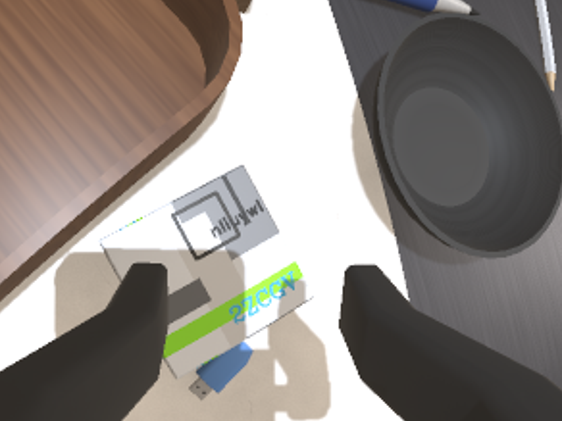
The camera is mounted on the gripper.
Looking at this photo, what's the depth of the bin @ (24,91)? A rough figure will do. Use a full sentence. -> The bin @ (24,91) appears at a camera distance of 8 inches.
How far is the box @ (214,268) from me, looking through this camera? A rough figure will do. Use a full sentence. -> The box @ (214,268) is at a depth of 8 inches.
The point at (341,366) — depth? A rough figure will do. Use a full sentence. -> The point at (341,366) lies at roughly 10 inches from the camera.
Camera-wise, the bowl @ (470,135) or the plug @ (220,370), which is closer? Use a full sentence. -> The bowl @ (470,135) and the plug @ (220,370) differ in depth, and the closer of them is the plug.
How far is the point at (432,285) from me, looking through this camera? A rough figure will do. Use a full sentence. -> The point at (432,285) lies at roughly 11 inches from the camera.
Which of these is closer to the viewer: the point at (266,285) or the point at (491,318)? Use a full sentence. -> Weighing the point at (266,285) against the point at (491,318) for camera distance, the nearer is the point at (266,285).
